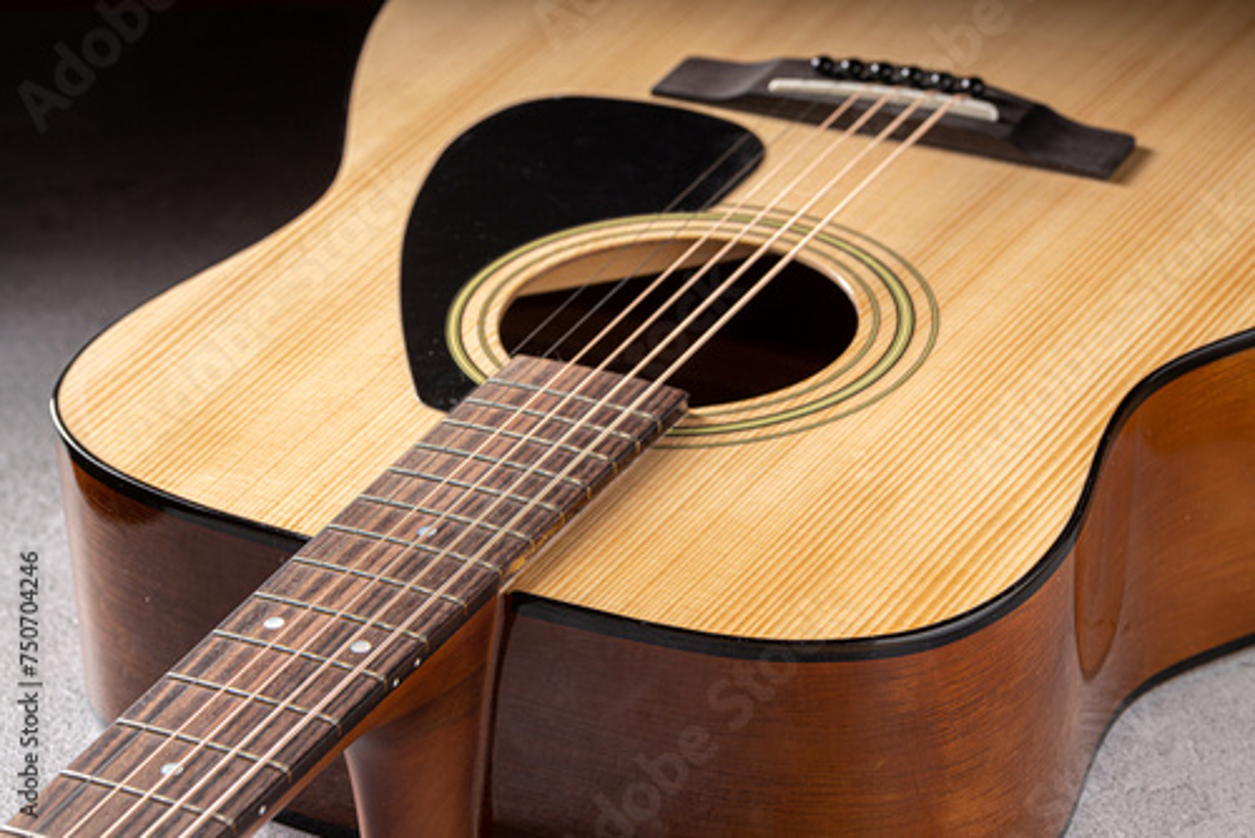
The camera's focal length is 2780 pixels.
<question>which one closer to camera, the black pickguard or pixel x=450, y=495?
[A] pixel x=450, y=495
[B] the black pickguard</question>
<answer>A</answer>
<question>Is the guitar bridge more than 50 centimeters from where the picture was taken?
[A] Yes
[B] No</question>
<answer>A</answer>
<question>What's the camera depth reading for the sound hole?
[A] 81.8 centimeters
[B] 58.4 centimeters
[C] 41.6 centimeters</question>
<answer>A</answer>
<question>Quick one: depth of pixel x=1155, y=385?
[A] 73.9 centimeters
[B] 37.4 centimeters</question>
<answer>A</answer>
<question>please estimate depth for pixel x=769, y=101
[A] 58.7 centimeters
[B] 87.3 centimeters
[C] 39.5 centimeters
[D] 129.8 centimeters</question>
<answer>B</answer>
